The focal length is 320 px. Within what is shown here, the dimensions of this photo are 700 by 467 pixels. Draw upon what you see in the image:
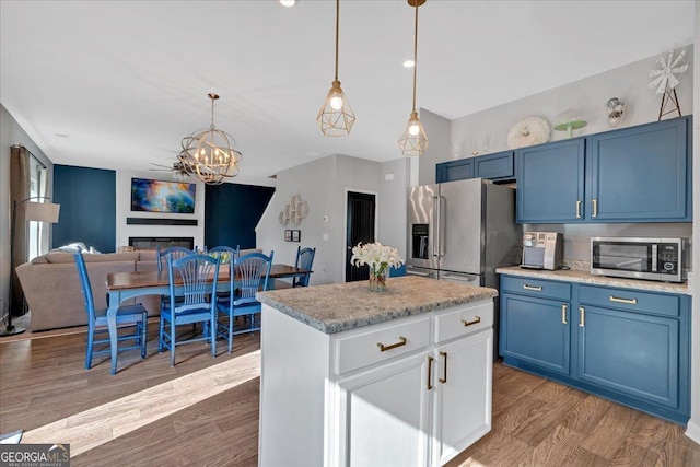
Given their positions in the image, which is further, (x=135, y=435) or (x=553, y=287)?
(x=553, y=287)

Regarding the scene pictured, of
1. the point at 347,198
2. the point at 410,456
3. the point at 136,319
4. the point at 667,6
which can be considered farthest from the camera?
the point at 347,198

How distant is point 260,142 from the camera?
5480 millimetres

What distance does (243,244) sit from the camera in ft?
32.1

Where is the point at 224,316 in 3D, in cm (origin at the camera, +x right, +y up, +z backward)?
(-173, -115, -447)

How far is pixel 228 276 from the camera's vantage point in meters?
3.52

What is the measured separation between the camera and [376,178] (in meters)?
6.68

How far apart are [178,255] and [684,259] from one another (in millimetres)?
4790

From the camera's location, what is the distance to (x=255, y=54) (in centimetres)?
277

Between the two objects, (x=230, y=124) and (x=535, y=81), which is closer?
(x=535, y=81)

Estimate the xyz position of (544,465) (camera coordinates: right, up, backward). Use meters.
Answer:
(1.05, -1.26, -1.75)

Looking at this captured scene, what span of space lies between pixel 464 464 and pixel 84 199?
9499 millimetres

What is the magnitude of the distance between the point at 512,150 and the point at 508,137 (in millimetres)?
451

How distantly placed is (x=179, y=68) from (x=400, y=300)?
2.97 metres

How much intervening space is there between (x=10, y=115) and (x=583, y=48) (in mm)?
6554

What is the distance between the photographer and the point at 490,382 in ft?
6.16

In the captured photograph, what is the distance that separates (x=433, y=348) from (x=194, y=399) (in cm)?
184

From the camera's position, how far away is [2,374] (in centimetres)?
268

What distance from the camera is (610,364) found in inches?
94.0

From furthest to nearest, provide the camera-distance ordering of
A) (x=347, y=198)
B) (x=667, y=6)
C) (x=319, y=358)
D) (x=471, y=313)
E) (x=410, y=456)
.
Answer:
(x=347, y=198)
(x=667, y=6)
(x=471, y=313)
(x=410, y=456)
(x=319, y=358)

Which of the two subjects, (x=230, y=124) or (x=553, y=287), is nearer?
(x=553, y=287)

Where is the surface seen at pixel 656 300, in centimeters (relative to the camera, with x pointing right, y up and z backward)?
(208, -45, -220)

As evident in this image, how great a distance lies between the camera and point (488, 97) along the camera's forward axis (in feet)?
11.7
